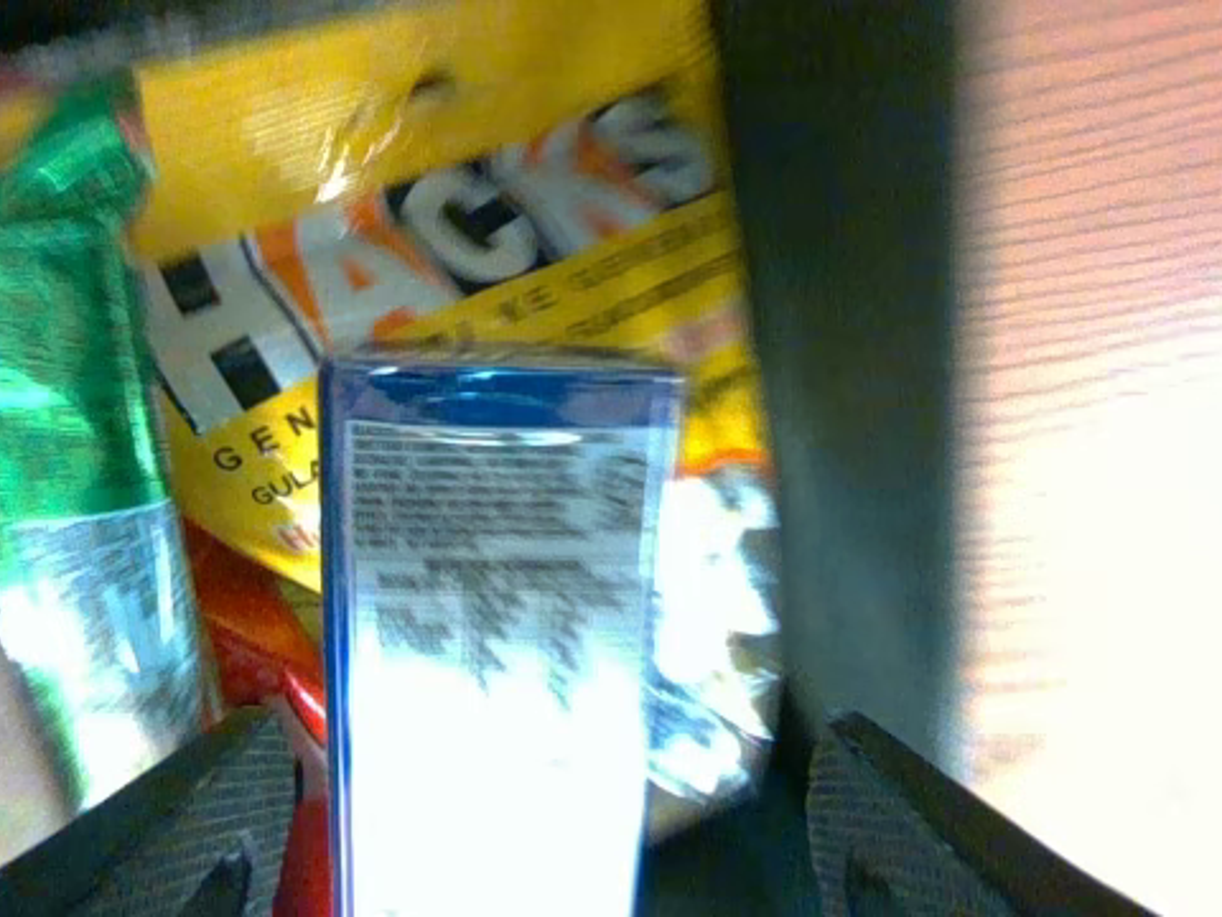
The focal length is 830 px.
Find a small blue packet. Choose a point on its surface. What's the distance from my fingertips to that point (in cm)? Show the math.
Where the fingertips would meet: pixel (534, 752), depth: about 9.5 cm
Small blue packet: pixel (495, 447), depth: about 7.8 cm
Forward = object depth - fingertip depth = 7.8 - 9.5 = -1.7 cm
Right of the fingertips: about -0.4 cm
Down from the fingertips: about -3.5 cm
Straight-line distance = sqrt(forward^2 + right^2 + down^2) = sqrt((-1.7)^2 + (-0.4)^2 + (-3.5)^2) = 3.9 cm
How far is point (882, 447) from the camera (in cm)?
11.2
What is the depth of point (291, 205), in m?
0.10
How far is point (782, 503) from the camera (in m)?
0.14
